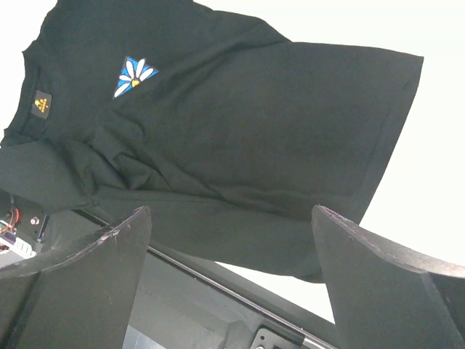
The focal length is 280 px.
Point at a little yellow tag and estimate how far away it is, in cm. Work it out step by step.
Location: (41, 105)
Edges: (37, 116), (45, 93)
Apparent span = sqrt((45 - 37)^2 + (116 - 93)^2) = 24 px
Real span: about 4.5 cm
Distance = focal length * real span / apparent span = 280 * 4.5 / 24 = 52.5 cm
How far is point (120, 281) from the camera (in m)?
0.109
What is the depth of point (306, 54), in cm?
37.5
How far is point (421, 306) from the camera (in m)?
0.064
